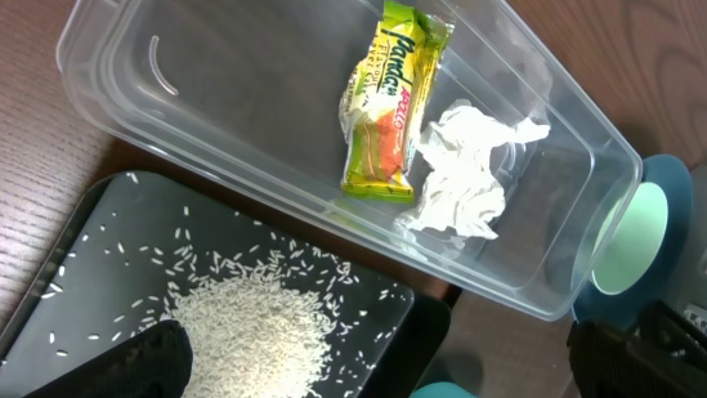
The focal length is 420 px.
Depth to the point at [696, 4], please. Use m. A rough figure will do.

approx. 0.43 m

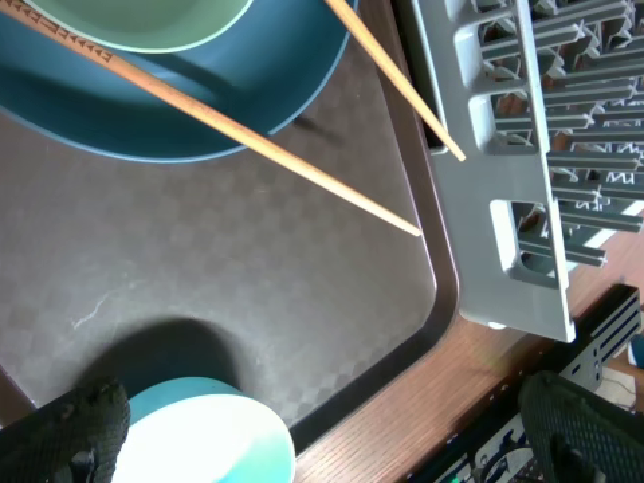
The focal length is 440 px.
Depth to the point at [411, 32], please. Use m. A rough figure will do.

approx. 0.28 m

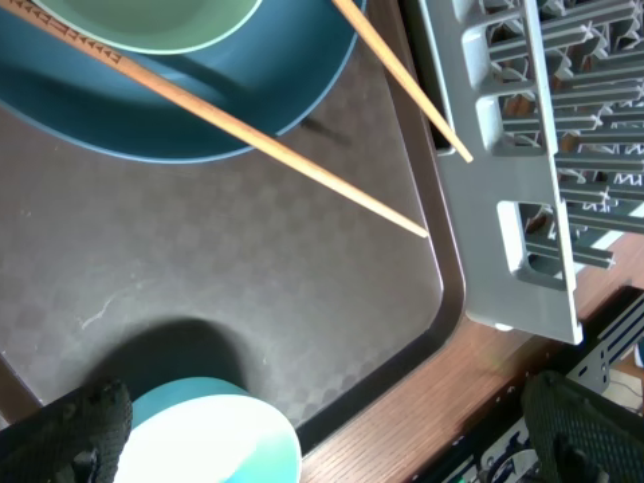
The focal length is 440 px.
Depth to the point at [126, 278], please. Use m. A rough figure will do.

approx. 0.24 m

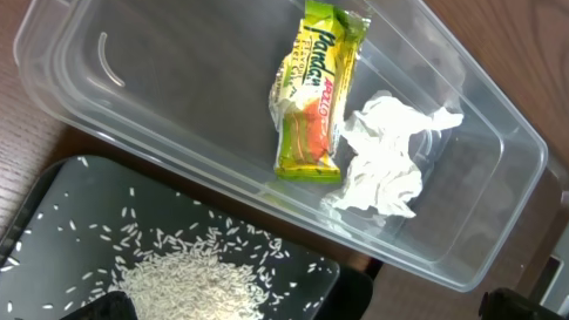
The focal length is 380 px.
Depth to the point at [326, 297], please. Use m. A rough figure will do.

approx. 0.36 m

